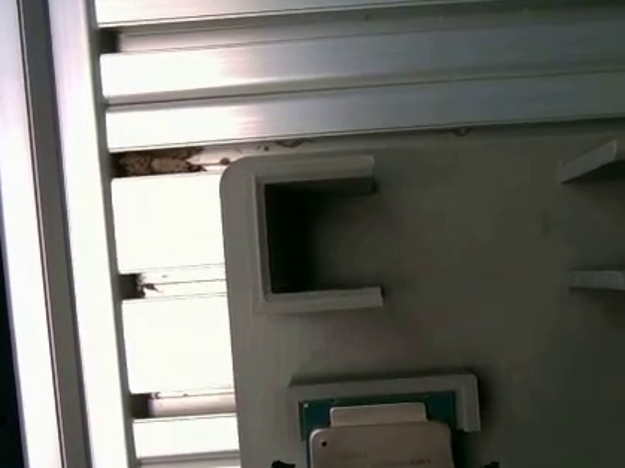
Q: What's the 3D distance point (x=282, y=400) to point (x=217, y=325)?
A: About 33 millimetres
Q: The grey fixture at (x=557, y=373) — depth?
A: About 179 millimetres
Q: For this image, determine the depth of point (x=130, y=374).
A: About 196 millimetres
